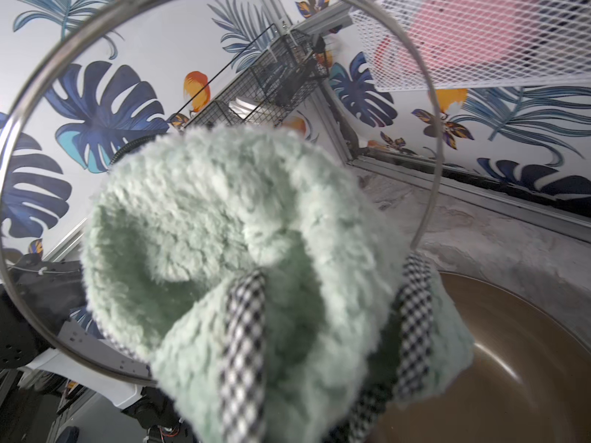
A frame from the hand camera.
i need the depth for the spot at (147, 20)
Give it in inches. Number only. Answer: 20.5
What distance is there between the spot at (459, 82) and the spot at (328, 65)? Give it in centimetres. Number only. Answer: 45.3
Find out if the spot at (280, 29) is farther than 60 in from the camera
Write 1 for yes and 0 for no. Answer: 0
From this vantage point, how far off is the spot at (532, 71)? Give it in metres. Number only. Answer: 0.237
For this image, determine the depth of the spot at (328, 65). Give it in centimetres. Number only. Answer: 65.5
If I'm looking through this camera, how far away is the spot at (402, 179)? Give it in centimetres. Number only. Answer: 67.7
